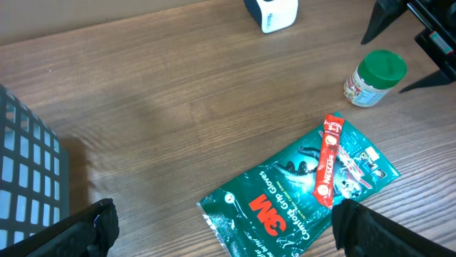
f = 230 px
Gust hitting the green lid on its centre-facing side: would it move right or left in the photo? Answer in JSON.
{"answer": "right"}
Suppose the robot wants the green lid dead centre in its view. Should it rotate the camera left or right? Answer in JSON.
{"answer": "right"}
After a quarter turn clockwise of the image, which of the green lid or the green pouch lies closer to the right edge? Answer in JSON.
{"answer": "the green lid"}
